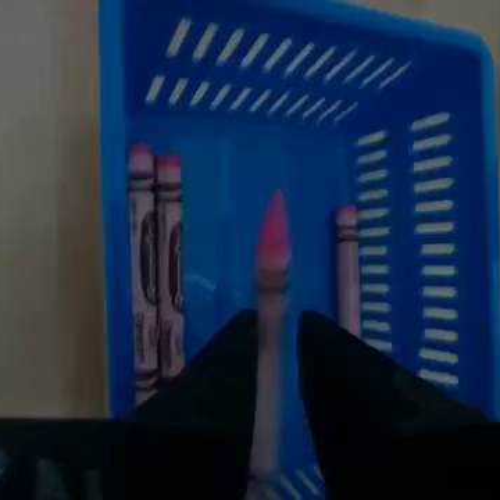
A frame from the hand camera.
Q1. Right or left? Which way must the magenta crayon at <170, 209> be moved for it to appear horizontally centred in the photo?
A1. Right.

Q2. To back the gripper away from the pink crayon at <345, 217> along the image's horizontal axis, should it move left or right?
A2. Left.

